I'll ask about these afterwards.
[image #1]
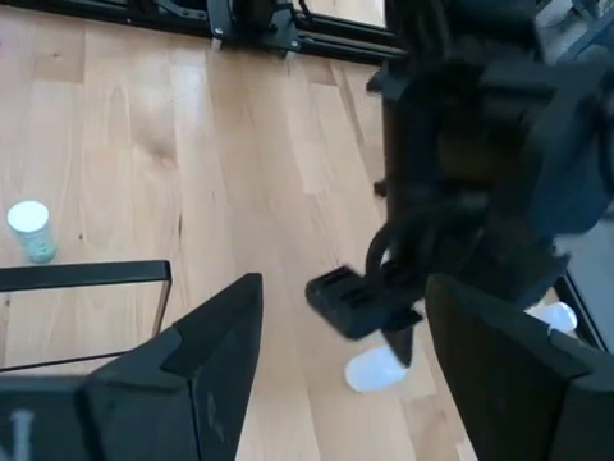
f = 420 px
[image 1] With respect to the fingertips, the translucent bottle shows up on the left side of the frame.
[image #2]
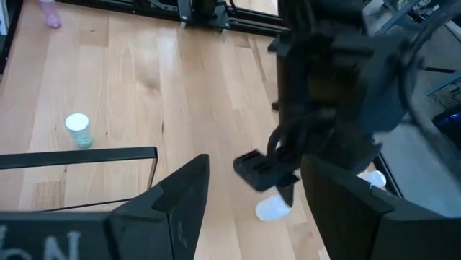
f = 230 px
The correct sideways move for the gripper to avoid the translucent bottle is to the right.
